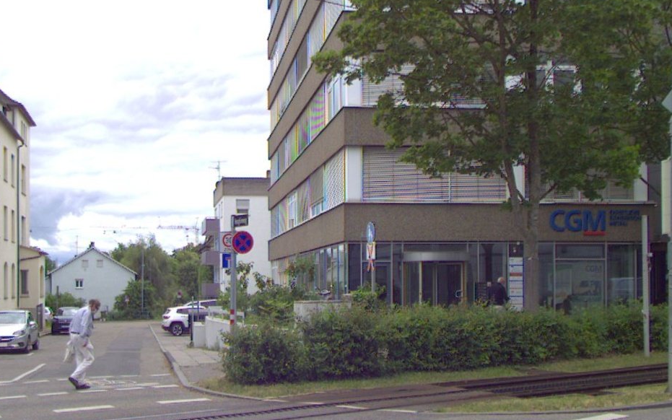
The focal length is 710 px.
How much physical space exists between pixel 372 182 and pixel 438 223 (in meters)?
2.74

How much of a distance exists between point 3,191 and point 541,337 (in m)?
36.0

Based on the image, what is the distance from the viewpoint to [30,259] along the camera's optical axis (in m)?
45.9

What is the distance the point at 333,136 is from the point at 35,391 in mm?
18326

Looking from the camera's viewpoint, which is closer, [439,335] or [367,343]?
[367,343]

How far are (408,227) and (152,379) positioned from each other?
1550 cm

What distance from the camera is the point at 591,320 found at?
17243 millimetres

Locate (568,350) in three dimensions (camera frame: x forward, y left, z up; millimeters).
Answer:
(16719, -5087, -3030)

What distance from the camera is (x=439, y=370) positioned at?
13270 millimetres

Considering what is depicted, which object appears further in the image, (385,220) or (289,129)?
(289,129)

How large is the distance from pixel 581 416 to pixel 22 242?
44.1 m

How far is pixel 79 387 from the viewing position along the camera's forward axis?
10753 mm

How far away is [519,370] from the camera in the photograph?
13898 mm

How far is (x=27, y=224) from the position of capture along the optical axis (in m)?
50.1

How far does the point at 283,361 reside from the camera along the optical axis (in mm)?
11807

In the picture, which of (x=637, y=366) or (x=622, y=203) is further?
(x=622, y=203)

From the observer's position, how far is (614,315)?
1800cm

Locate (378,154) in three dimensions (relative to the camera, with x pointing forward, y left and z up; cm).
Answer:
(2653, -147, 189)

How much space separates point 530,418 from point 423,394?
2.13m

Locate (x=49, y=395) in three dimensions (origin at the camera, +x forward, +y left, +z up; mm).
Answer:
(9769, 4178, -2606)

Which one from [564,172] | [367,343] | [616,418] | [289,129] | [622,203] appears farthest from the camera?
[289,129]

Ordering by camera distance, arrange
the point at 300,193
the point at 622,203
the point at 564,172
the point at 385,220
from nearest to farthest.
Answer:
the point at 564,172
the point at 385,220
the point at 622,203
the point at 300,193

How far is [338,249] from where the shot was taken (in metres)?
26.2
